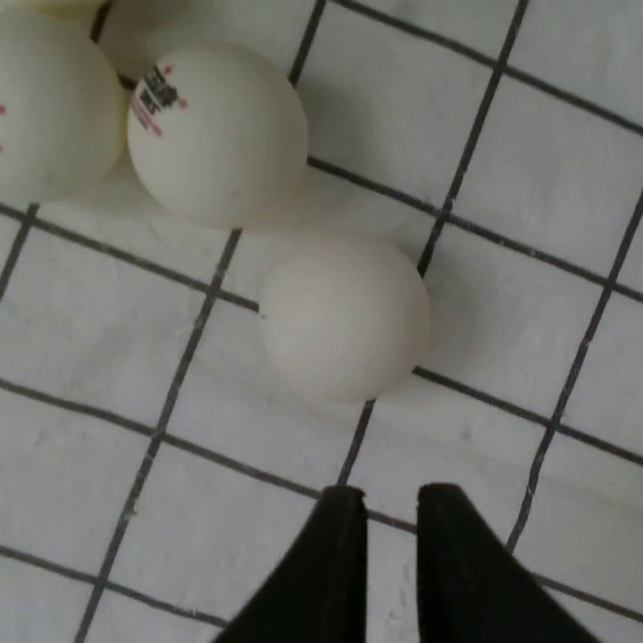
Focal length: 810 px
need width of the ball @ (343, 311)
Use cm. approximately 3.9 centimetres
